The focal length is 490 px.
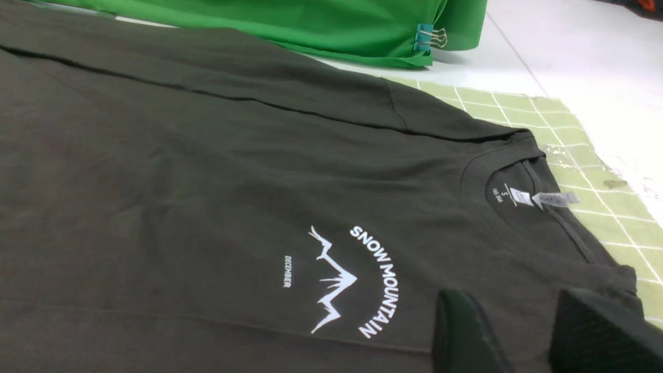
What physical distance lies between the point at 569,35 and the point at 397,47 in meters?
0.46

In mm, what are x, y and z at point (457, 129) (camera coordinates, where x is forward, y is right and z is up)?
(531, 136, 61)

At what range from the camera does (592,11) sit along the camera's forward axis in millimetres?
1128

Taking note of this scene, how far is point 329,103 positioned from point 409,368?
0.33 metres

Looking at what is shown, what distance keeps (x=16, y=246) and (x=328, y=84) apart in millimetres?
362

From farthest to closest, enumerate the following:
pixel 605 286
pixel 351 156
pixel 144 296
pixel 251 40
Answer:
1. pixel 251 40
2. pixel 351 156
3. pixel 605 286
4. pixel 144 296

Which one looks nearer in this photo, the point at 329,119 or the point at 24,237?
the point at 24,237

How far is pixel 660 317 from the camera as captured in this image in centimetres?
34.6

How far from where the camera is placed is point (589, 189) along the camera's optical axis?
0.48 meters

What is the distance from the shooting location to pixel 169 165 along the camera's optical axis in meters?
0.39

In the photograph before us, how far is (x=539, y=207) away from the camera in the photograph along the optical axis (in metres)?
0.44

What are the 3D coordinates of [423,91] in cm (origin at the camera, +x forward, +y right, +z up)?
(61.7, 11.4, 11.9)

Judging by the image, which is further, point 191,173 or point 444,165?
point 444,165

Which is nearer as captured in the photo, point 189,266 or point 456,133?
point 189,266

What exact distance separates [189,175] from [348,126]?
18.5 centimetres

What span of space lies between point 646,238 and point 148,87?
48.1 centimetres

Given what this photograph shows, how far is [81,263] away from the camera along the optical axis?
29.7 centimetres

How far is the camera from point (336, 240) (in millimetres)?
358

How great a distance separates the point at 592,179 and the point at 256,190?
0.34 meters

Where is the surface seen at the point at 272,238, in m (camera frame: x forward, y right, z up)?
(0.347, -0.041, -0.037)

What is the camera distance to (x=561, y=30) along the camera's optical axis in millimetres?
956

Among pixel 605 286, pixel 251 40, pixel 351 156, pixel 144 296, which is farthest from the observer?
pixel 251 40

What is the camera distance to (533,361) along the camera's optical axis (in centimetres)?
30.1
